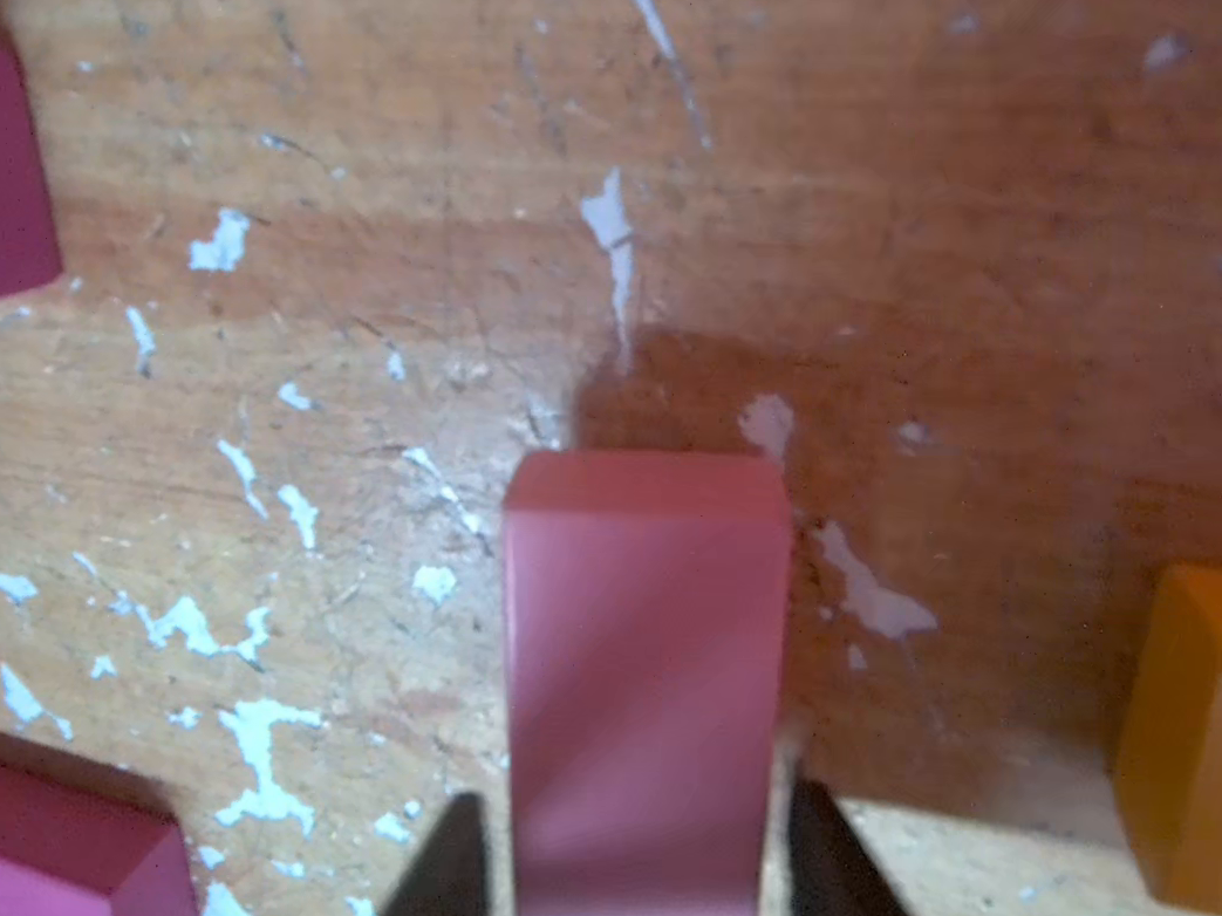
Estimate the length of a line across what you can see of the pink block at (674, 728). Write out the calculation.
Physical span ≈ 2.7 cm
Endpoints: (509, 726), (772, 730)
Span in pixels = √((772 - 509)² + (730 - 726)²) = 263 px
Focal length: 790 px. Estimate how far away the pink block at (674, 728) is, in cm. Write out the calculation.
Depth = focal length · physical span / span in pixels = 790 · 2.7 / 263 = 8.1 cm
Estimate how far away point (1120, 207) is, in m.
0.08
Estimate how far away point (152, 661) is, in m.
0.13
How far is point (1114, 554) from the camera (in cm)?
8.6
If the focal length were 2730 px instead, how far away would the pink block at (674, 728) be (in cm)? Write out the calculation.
Depth = focal length · physical span / span in pixels = 2730 · 2.7 / 263 = 28.0 cm
